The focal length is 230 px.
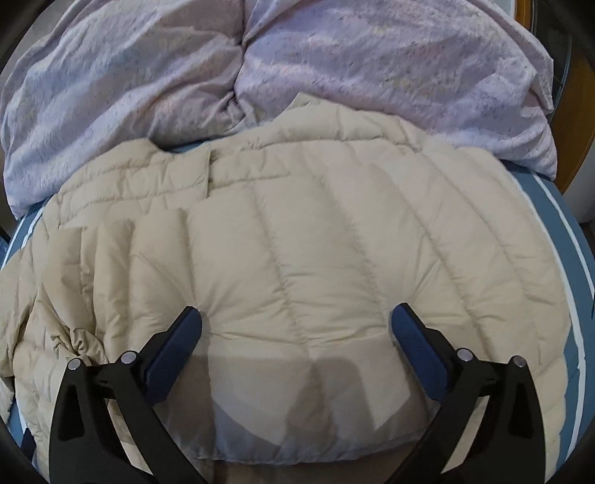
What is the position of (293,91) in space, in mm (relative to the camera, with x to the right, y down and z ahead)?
(-4, -160, 207)

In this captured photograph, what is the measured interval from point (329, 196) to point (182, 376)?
5.52 inches

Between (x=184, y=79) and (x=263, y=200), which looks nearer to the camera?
(x=263, y=200)

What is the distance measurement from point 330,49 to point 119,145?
0.255m

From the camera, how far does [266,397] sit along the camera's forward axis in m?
0.086

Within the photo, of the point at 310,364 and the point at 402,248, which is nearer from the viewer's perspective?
the point at 310,364

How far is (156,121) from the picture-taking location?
0.204 metres

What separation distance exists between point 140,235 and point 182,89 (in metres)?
0.182

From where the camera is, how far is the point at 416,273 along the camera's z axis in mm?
117

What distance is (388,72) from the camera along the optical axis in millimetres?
176

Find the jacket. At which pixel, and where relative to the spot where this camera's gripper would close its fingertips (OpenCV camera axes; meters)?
(298, 242), offset (0.000, -0.036, 0.003)

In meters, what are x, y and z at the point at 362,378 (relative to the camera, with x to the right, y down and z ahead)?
(0.031, 0.063, 0.090)

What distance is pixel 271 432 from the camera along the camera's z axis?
7.5cm

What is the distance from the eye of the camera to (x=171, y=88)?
0.190 m

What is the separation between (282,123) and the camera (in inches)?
7.47

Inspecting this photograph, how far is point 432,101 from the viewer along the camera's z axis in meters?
0.192

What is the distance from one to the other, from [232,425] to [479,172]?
230mm

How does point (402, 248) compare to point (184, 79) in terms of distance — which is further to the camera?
point (184, 79)
